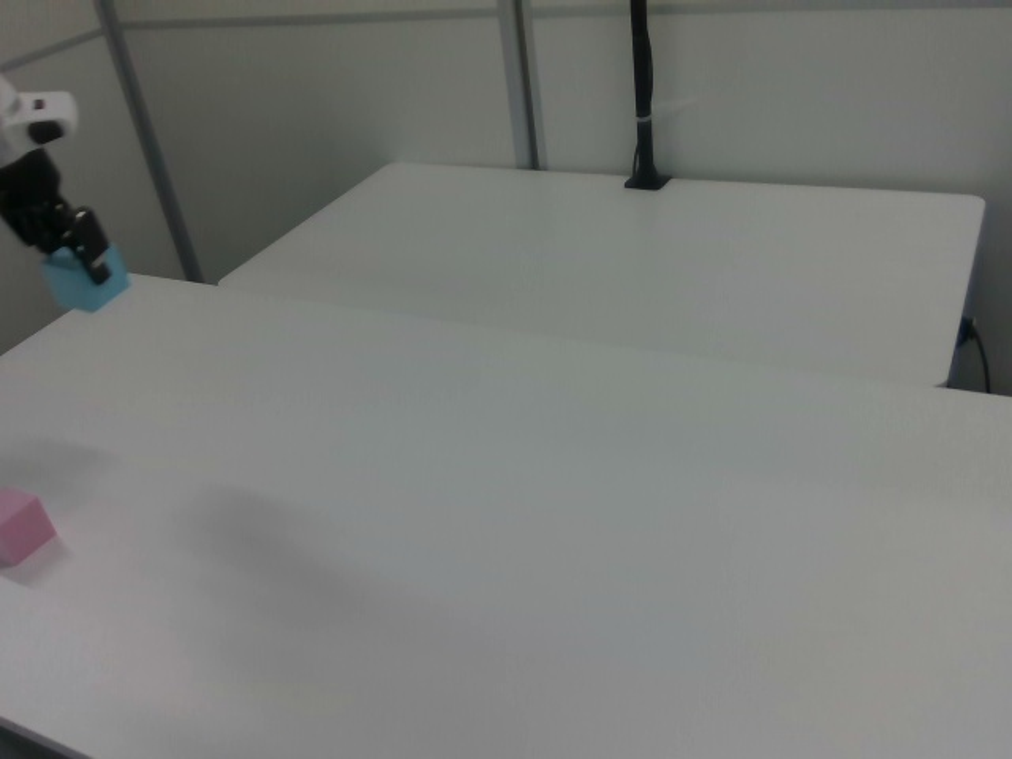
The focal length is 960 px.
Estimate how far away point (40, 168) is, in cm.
102.5
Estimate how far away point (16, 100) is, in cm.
98.7
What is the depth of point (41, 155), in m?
1.027
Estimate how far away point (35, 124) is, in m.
0.982
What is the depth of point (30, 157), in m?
1.016
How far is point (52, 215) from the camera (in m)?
1.052
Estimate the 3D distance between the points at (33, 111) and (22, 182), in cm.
7.7
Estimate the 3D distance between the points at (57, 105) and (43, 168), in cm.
7.1
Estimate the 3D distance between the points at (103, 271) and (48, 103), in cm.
20.0
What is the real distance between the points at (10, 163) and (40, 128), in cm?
5.3
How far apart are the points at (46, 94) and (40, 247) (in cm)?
18.8
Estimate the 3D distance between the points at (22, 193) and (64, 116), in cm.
9.9
